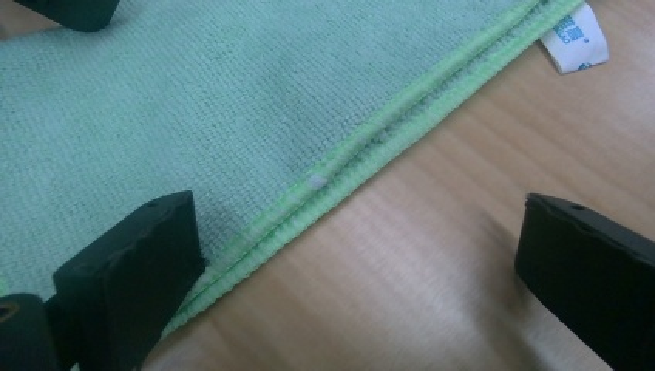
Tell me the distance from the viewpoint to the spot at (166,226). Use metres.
About 0.070 m from the camera.
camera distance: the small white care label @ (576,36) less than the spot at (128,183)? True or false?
false
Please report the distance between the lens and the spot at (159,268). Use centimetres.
Somewhere near 6.8 cm.
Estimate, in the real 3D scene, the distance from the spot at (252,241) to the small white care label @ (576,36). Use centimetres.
Straight line: 14.3 cm.
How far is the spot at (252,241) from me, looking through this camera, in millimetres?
About 99 mm.
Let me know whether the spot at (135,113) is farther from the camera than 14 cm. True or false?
false
